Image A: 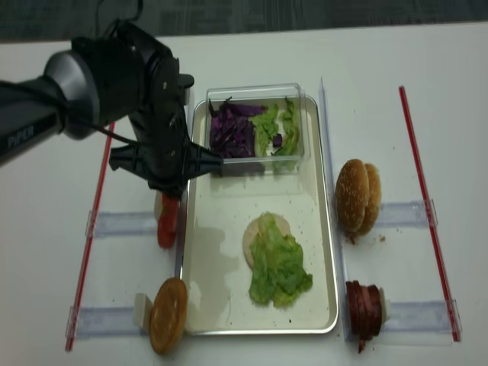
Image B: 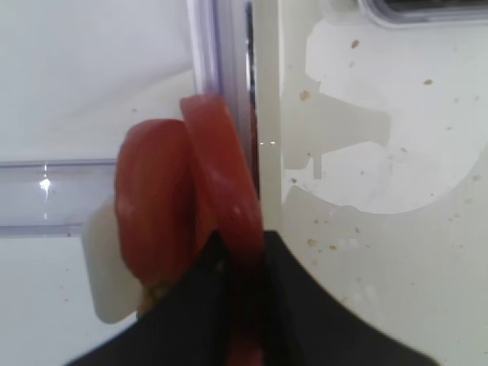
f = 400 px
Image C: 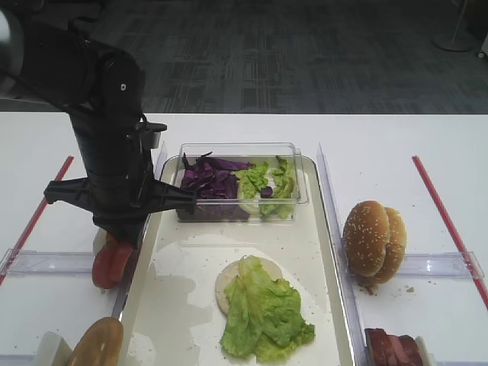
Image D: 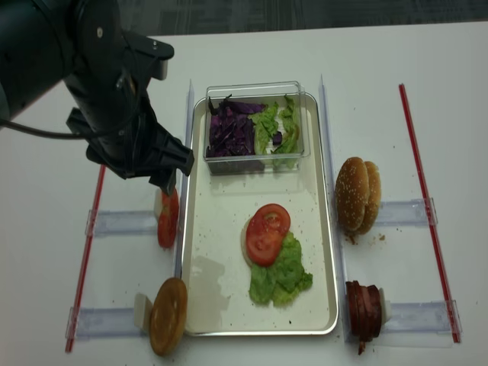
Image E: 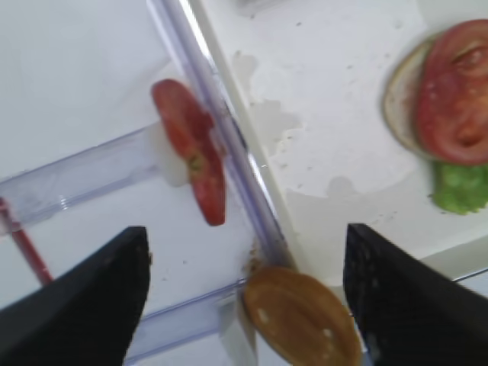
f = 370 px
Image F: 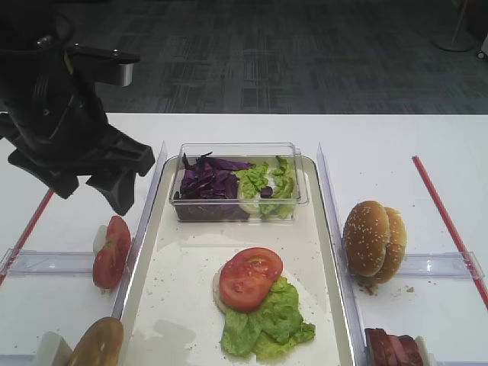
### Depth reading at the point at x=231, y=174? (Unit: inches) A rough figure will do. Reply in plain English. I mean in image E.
The camera is separated from the point at x=231, y=174 by 11 in.

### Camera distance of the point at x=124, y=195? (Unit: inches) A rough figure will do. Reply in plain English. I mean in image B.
Seen from the camera, the point at x=124, y=195 lies at a depth of 4 in.

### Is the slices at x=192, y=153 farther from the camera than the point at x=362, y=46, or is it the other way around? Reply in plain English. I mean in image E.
Comparing the point at x=362, y=46 and the slices at x=192, y=153, the more distant object is the point at x=362, y=46.

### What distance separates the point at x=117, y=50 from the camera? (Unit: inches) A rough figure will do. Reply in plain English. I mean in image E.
Looking through the camera, the point at x=117, y=50 is about 10 in away.

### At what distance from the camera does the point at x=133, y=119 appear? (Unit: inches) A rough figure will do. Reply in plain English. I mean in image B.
The photo places the point at x=133, y=119 at a depth of 6 in.

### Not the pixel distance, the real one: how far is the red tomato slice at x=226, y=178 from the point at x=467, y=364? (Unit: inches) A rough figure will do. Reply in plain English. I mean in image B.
From the red tomato slice at x=226, y=178 to the point at x=467, y=364 it is 7 in.

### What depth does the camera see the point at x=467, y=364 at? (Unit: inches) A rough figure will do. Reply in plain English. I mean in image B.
The camera sees the point at x=467, y=364 at a depth of 8 in.

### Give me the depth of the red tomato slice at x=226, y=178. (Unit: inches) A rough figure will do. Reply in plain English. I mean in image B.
The range from the camera to the red tomato slice at x=226, y=178 is 4 in.

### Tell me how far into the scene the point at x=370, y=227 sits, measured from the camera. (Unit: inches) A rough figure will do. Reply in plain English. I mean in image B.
As far as I can tell, the point at x=370, y=227 is 7 in from the camera.

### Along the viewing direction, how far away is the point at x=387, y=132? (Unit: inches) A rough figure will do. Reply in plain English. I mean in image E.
The range from the camera to the point at x=387, y=132 is 10 in.

